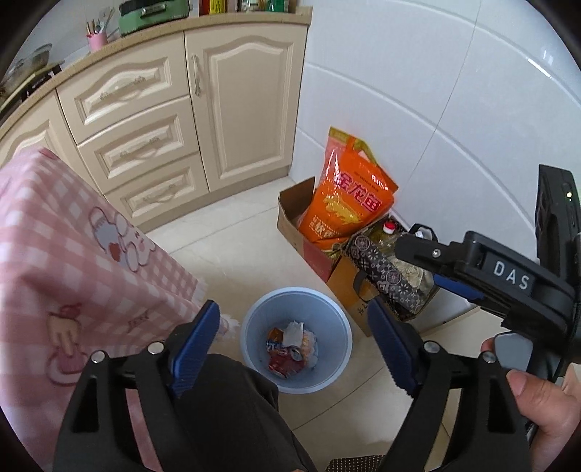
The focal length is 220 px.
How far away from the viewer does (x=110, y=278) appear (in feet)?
0.329

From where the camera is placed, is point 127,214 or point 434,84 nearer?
point 434,84

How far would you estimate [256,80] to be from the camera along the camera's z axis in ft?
1.966

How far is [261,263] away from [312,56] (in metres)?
0.790

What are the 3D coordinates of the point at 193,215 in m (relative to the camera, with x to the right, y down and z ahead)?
(-0.443, -0.122, 0.927)

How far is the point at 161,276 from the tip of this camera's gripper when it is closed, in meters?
0.221

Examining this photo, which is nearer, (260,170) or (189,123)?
(189,123)

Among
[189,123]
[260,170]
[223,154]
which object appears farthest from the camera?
[260,170]

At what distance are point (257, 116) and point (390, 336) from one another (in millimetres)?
840

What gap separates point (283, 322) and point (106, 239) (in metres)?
0.578

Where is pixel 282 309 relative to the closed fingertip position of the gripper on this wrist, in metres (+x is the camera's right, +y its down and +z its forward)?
(-0.027, 0.142, 0.449)

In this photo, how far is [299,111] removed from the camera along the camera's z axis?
0.786 meters

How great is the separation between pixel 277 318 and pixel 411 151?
1.931 ft

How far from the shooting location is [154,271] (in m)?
0.246

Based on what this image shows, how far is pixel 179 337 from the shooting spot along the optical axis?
0.079 m

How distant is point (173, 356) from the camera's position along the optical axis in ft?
0.220

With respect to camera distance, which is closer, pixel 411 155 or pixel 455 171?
pixel 455 171

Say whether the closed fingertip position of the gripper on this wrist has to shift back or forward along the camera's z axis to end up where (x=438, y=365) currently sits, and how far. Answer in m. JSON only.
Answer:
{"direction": "back", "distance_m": 0.071}

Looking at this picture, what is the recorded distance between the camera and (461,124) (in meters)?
0.327

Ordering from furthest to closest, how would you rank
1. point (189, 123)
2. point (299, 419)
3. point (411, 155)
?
point (189, 123)
point (299, 419)
point (411, 155)

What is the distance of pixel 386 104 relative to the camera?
1.542 feet

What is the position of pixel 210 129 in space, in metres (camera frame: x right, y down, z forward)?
(-0.285, -0.393, 0.666)

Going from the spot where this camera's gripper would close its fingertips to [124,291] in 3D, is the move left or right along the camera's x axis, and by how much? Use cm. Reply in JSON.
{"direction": "left", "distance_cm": 10.7}

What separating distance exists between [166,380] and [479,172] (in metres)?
0.571

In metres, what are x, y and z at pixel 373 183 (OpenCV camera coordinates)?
(0.239, -0.177, 0.615)

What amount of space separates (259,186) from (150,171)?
532 millimetres

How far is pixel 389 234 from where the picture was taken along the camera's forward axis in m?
0.619
